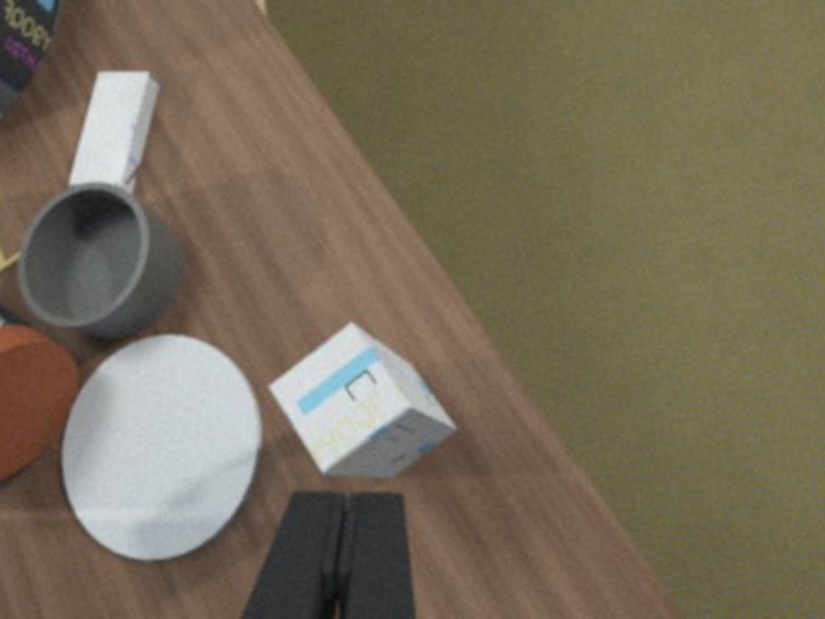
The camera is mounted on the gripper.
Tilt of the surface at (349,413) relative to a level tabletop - 0°
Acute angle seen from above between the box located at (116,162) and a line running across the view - 81°
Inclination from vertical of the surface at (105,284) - 90°
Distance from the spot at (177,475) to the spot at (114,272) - 10 cm
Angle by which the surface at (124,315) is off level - 88°
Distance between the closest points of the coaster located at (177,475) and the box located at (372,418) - 4 cm
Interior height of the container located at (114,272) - 2 cm
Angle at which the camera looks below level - 71°
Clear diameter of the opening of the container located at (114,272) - 6 cm
